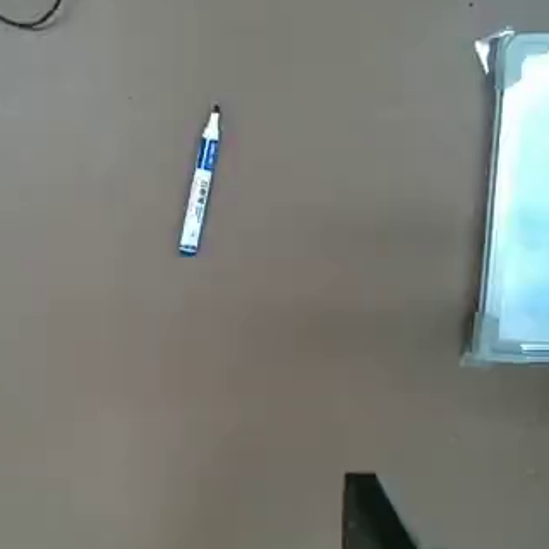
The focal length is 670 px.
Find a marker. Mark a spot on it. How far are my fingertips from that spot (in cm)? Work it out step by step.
Where the fingertips would meet: at (151, 482), depth: about 15.6 cm
Marker: at (208, 146), depth: about 59.5 cm
Ahead = object depth - fingertip depth = 59.5 - 15.6 = 43.9 cm
Right of the fingertips: about 2.8 cm
Down from the fingertips: about -15.8 cm
Straight-line distance = sqrt(ahead^2 + right^2 + down^2) = sqrt(43.9^2 + 2.8^2 + (-15.8)^2) = 46.7 cm
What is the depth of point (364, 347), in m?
0.636
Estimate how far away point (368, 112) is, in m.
0.597
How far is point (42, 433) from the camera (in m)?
0.656
